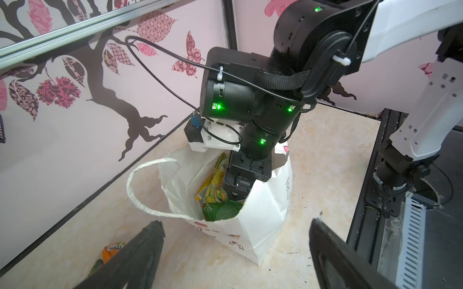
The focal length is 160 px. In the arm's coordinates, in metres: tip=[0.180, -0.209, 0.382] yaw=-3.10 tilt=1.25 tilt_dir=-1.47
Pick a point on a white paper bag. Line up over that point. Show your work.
White paper bag: pixel (248, 233)
Where the gripper would land: (261, 286)
Offset right in the image ≈ -0.004 m
Offset up in the image ≈ 0.044 m
Image right, in the arm's axes = (cos(yaw), sin(yaw)) = (cos(-3.10), sin(-3.10)) = (-0.999, -0.042)
Image up, in the arm's axes = (-sin(yaw), cos(yaw)) = (0.042, -0.999)
Move = offset right * image right + offset up * image up = -0.004 * (-0.999, -0.042) + 0.044 * (0.042, -0.999) = (0.006, -0.044) m
Target = tip + move = (0.180, -0.209) + (0.006, -0.044) = (0.186, -0.253) m
Distance to move = sqrt(0.006^2 + (-0.044)^2) = 0.044 m
Lined up before moving (within 0.02 m)? 0.044 >= 0.02, so no
